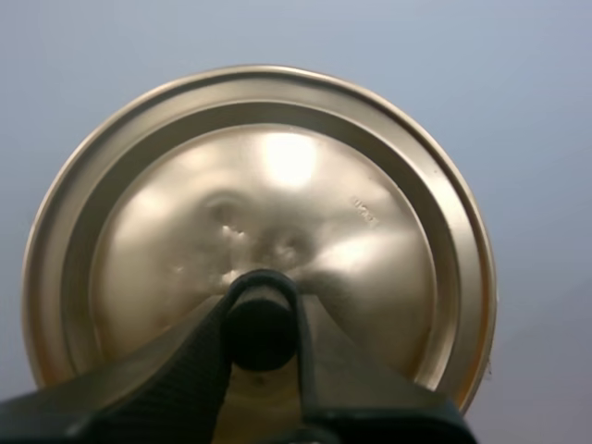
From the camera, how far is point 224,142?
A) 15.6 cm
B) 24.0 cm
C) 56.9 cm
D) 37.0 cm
A

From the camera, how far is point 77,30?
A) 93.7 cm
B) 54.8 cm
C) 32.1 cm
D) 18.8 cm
C

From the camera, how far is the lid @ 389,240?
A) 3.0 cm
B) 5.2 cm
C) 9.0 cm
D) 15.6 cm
D

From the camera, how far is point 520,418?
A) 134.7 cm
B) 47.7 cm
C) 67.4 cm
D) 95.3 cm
B

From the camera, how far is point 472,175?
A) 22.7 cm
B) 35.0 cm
B

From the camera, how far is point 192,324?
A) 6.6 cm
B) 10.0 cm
B

